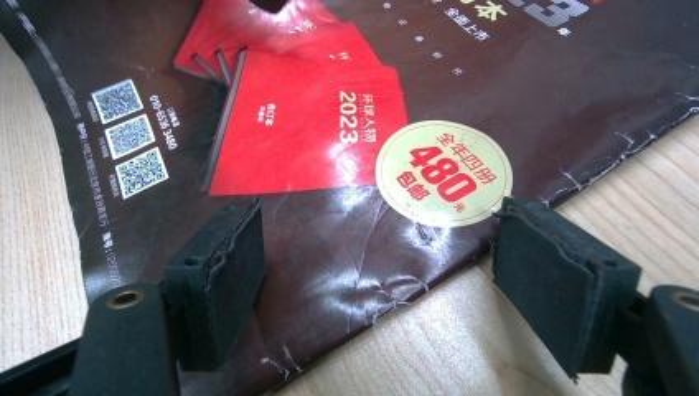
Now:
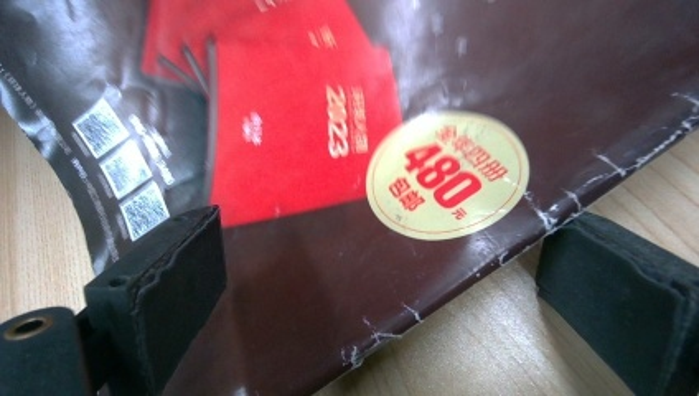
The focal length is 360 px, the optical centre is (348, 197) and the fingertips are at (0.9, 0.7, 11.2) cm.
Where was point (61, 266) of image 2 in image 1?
[43, 211]
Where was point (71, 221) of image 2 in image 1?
[55, 169]
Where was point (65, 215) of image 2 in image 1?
[47, 163]
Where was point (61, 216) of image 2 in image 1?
[43, 164]
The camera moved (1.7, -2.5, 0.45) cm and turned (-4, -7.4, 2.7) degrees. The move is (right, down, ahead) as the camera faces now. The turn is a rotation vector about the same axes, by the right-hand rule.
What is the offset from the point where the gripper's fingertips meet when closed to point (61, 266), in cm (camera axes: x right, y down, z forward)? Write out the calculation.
In image 1: (43, 211)
Lens distortion: small
Without the rotation = (43, 211) rotated by (4, 7.4, -2.7) degrees = (116, 198)
Parallax in y = 198 - 266 = -68 px
Pixels from centre = 198 - 197 = 1 px
Depth = (focal length × move down - pixels from centre × move ahead) / parallax = (360 × (-2.5) - 1 × 0.45) / (-68) = (-900 - 0.45) / (-68) = -900.45 / (-68) = 13.2 cm
Right of the camera ≈ -10.7 cm
Down from the camera ≈ 2.6 cm
From the fingertips = (right, down, depth) - fingertips = (-10.7, 2.6, 13.2) - (0.9, 0.7, 11.2) = (-11.6, 1.9, 2.0) cm
Between the fingers? no
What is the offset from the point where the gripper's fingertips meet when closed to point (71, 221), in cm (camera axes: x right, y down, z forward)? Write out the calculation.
In image 1: (55, 169)
Lens distortion: small
Without the rotation = (55, 169) rotated by (4, 7.4, -2.7) degrees = (122, 159)
Parallax in y = 159 - 221 = -62 px
Pixels from centre = 159 - 197 = -38 px
Depth = (focal length × move down - pixels from centre × move ahead) / parallax = (360 × (-2.5) - (-38) × 0.45) / (-62) = (-900 - (-17.1)) / (-62) = -882.9 / (-62) = 14.2 cm
Right of the camera ≈ -11.1 cm
Down from the camera ≈ 1.0 cm
From the fingertips = (right, down, depth) - fingertips = (-11.1, 1.0, 14.2) - (0.9, 0.7, 11.2) = (-12.0, 0.3, 3.0) cm
Between the fingers? no
